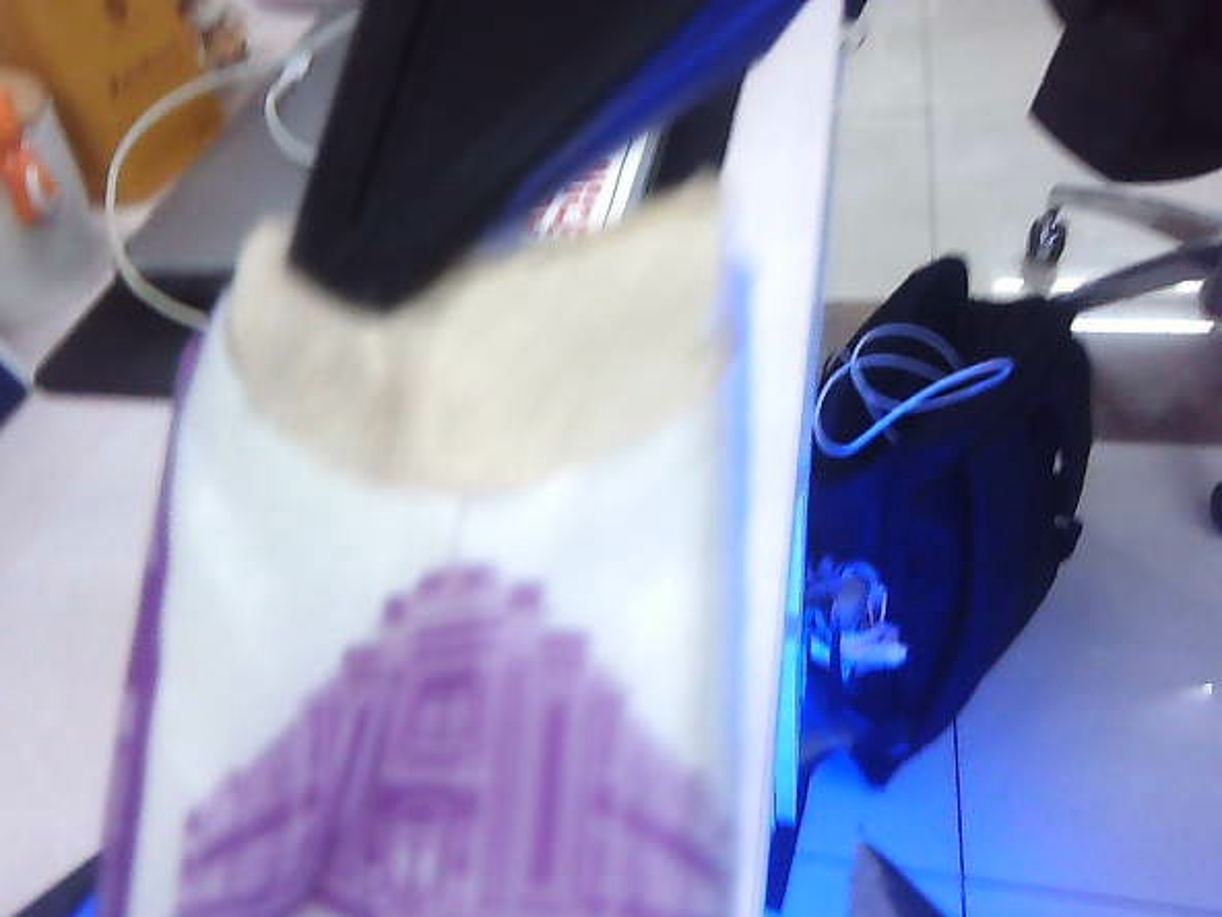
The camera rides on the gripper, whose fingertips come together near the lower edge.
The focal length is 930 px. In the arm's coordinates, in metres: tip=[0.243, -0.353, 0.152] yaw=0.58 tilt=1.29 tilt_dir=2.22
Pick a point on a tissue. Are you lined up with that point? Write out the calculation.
Tissue: pixel (481, 360)
Where the gripper would land if lowered straight down: (487, 873)
Gap right in the picture ≈ 0.013 m
Gap up in the picture ≈ 0.020 m
Picture right, in the arm's axes = (cos(yaw), sin(yaw)) = (cos(0.58), sin(0.58)) = (0.836, 0.548)
Picture up, in the arm's axes = (-sin(yaw), cos(yaw)) = (-0.548, 0.836)
Move = gap right × picture right + gap up × picture up = 0.013 × (0.836, 0.548) + 0.020 × (-0.548, 0.836) = (0.000, 0.024) m
Target = tip + move = (0.243, -0.353) + (0.000, 0.024) = (0.243, -0.329) m
Length of the move = √(0.000² + 0.024²) = 0.024 m
Lined up (within 0.02 m)? 0.024 ≥ 0.02, so no
